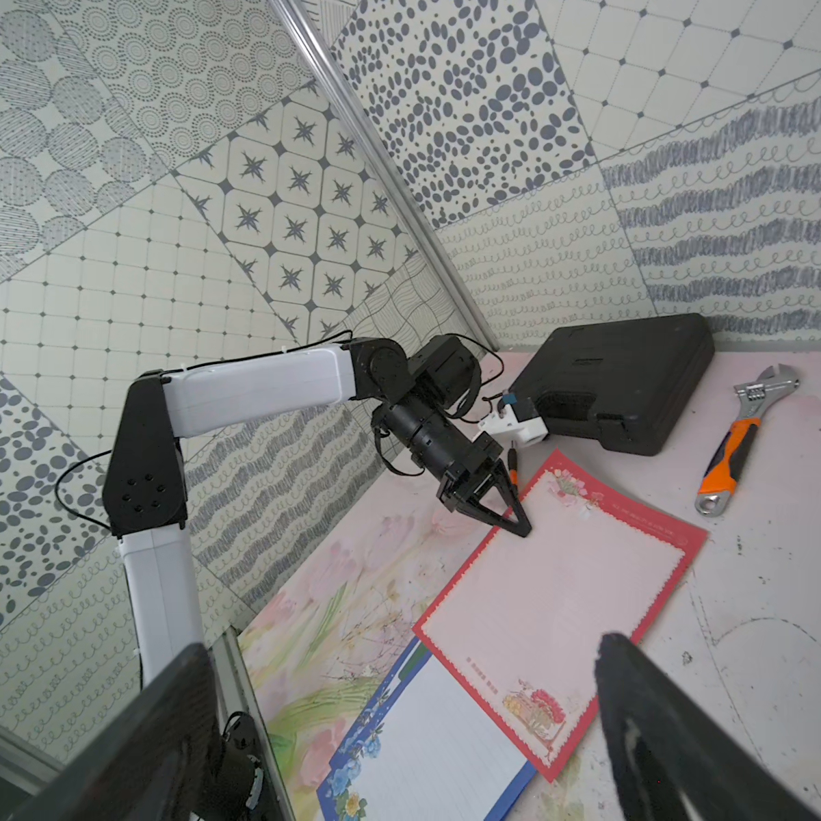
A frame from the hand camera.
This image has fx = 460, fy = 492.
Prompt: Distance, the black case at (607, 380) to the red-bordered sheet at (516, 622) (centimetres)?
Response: Straight line: 29.5 centimetres.

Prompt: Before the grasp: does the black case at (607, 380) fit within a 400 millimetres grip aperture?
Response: yes

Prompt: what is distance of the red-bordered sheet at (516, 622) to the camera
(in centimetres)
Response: Roughly 48.0 centimetres.

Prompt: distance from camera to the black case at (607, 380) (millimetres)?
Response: Estimated at 579 millimetres.

